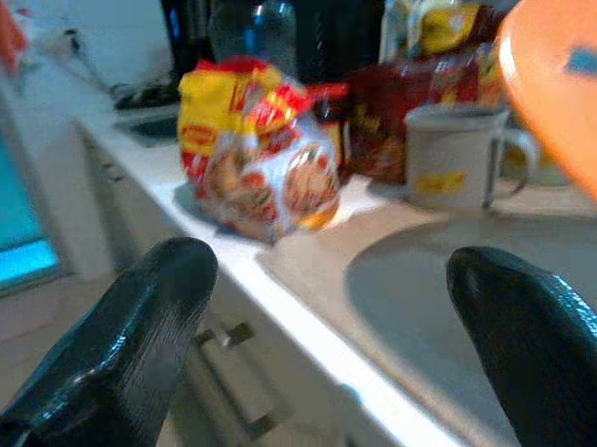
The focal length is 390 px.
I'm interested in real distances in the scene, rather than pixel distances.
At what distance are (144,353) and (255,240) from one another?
280 mm

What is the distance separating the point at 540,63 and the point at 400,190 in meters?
0.273

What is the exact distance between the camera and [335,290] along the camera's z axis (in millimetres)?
260

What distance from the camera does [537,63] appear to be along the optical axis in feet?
0.482

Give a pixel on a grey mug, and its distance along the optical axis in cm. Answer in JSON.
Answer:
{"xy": [450, 157], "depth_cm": 32.4}

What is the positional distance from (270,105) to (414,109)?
0.169 m

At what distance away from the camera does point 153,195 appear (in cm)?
50.3

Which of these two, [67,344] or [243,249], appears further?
[243,249]

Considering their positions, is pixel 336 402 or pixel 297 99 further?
pixel 297 99

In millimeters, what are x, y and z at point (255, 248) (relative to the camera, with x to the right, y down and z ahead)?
(-37, 21, 332)

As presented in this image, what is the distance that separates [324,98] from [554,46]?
0.892ft

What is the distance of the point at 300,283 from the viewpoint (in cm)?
27.4

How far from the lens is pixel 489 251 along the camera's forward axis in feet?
0.294

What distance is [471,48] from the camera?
45.1 centimetres

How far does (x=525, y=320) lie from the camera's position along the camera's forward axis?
0.071 meters

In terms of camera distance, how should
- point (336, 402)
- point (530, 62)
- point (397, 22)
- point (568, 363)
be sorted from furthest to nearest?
point (397, 22) → point (336, 402) → point (530, 62) → point (568, 363)

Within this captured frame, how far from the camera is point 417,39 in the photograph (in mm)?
552

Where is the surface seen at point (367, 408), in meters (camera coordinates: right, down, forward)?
(0.033, 0.088, 0.182)
